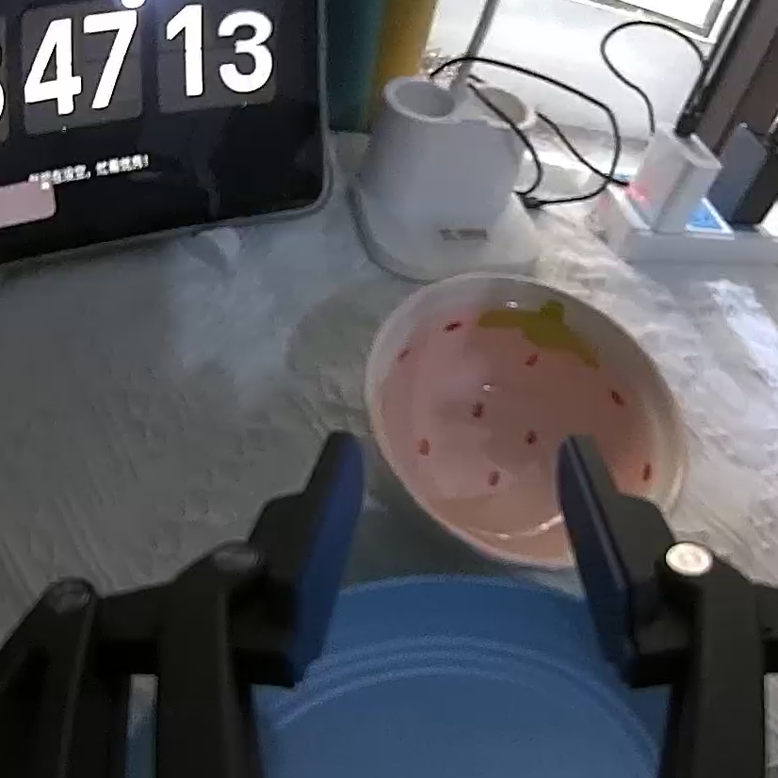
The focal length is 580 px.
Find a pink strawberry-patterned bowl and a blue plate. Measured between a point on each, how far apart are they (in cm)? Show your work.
Pink strawberry-patterned bowl: pixel (482, 372), depth ≈ 24.8 cm
Blue plate: pixel (461, 759), depth ≈ 14.6 cm
Gap in the image plane ≈ 12.0 cm
Depth gap = 24.8 - 14.6 = 10.2 cm
Straight-line distance = √(gap in the image plane² + depth gap²) = √(12.0² + 10.2²) = 15.7 cm
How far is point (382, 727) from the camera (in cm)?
14.3
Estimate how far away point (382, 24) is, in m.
0.31
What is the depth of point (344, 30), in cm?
29.4
